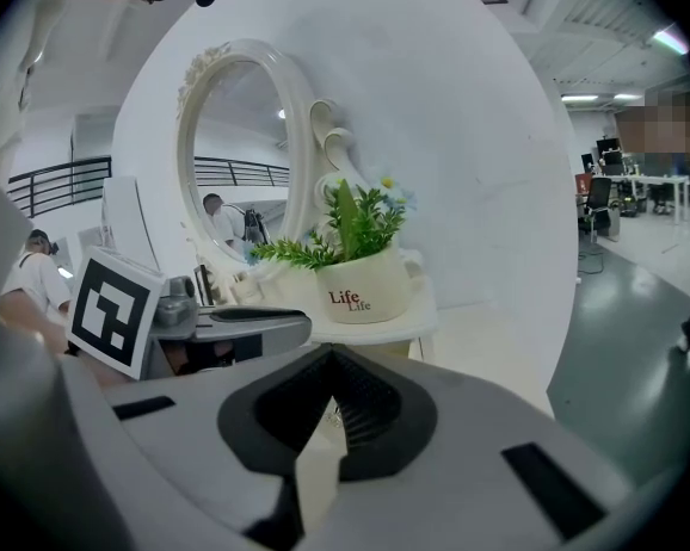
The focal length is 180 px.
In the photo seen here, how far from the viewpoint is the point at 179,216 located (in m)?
0.46

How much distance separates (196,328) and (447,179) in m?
0.36

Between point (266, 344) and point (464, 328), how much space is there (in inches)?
11.78

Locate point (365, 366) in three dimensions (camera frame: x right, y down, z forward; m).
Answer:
(0.010, 0.044, 0.083)

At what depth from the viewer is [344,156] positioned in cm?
25.9

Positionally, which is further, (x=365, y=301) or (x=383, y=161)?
(x=383, y=161)

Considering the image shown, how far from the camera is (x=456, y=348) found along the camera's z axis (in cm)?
24.4

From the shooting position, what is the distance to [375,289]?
0.20 meters

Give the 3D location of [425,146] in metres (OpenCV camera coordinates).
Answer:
(0.132, -0.203, 0.233)

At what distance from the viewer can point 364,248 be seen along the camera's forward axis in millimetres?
206

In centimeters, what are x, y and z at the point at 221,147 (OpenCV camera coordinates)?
(-35.8, -36.8, 37.8)

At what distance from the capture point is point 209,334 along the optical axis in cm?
10.6

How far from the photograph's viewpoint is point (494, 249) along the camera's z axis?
0.26 meters

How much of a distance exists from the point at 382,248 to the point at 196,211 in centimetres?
62.0

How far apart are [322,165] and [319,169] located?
10 mm

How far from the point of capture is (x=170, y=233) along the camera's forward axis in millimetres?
661

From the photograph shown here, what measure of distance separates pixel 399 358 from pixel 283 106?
0.40 metres

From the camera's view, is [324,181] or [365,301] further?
[324,181]

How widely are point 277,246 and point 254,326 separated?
0.12m

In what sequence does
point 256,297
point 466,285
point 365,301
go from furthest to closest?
point 256,297
point 466,285
point 365,301

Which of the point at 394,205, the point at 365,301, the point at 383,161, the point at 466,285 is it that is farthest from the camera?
the point at 466,285

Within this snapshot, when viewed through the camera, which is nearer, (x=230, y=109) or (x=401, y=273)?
(x=401, y=273)

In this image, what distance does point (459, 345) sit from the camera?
24.8cm
